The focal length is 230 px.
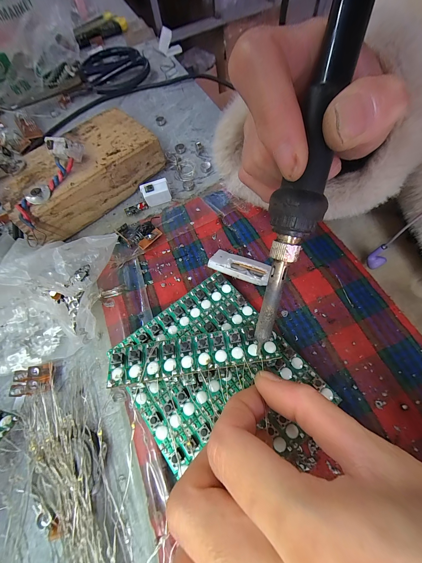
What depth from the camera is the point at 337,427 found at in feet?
0.28

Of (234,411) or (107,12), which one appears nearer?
(234,411)

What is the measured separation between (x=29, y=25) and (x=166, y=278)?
0.36m

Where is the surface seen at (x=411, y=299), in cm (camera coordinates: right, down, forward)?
(20.8, 1.9, 23.6)

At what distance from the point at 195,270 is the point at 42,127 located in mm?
318

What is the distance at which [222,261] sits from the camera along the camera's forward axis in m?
0.17

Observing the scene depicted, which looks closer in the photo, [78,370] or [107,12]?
[78,370]

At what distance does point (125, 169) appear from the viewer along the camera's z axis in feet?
0.69

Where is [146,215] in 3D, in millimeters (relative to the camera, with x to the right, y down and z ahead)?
(-63, -64, 222)

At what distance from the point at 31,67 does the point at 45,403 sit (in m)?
0.42

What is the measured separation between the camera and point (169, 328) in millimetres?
154

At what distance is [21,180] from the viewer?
0.654 ft

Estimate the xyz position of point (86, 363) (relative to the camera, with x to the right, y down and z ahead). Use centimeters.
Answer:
(-9.2, 6.0, 16.8)

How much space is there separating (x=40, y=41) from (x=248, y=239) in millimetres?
387

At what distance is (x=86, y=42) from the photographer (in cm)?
36.5

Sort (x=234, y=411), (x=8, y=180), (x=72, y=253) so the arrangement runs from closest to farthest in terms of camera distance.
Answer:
(x=234, y=411), (x=72, y=253), (x=8, y=180)

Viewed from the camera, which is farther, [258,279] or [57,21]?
[57,21]

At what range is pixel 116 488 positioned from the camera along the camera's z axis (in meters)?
0.14

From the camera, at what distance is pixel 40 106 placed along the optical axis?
298mm

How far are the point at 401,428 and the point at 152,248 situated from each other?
208 millimetres

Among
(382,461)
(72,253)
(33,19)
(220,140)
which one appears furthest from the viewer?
(33,19)

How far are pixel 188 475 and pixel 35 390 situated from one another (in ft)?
0.41

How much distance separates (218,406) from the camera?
0.13m
